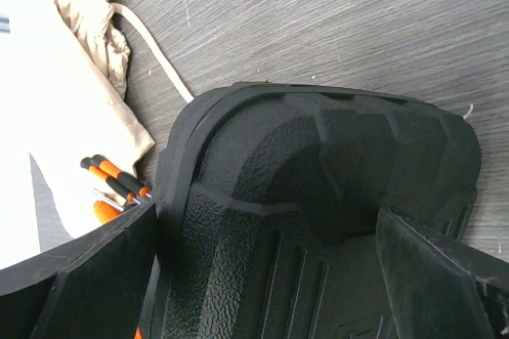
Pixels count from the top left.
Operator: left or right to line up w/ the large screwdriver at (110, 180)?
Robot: left
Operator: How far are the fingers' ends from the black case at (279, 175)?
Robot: 0.039 meters
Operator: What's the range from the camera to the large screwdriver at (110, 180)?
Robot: 0.452 meters
